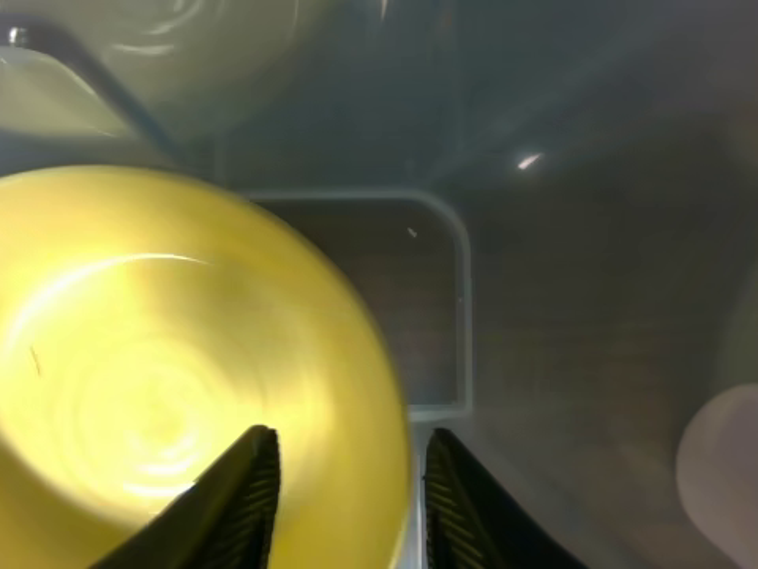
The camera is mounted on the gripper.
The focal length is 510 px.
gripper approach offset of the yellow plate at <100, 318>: 4.6 centimetres
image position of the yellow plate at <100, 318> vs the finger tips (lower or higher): higher
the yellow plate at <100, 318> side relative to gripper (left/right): left
